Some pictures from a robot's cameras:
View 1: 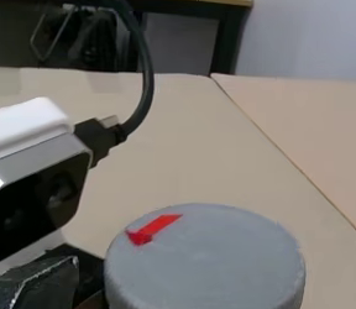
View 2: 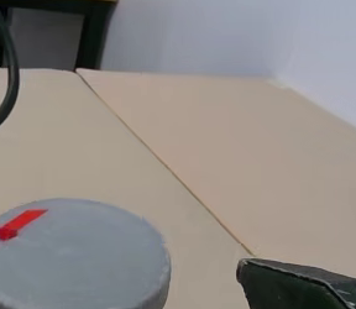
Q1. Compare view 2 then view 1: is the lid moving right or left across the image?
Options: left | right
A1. right

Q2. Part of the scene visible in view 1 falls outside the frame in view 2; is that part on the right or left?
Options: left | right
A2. left

